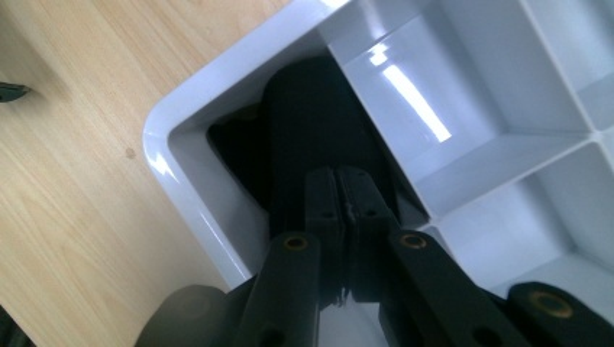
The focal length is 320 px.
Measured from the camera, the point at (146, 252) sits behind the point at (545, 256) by 31 millimetres.
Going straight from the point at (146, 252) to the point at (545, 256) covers 228 millimetres.
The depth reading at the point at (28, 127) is 189 millimetres.
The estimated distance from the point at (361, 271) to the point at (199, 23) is 152 millimetres.
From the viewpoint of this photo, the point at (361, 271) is 80 millimetres away.
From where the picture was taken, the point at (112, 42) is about 173 millimetres away.
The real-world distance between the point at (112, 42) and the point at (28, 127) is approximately 77 millimetres.
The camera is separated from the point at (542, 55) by 105 millimetres.
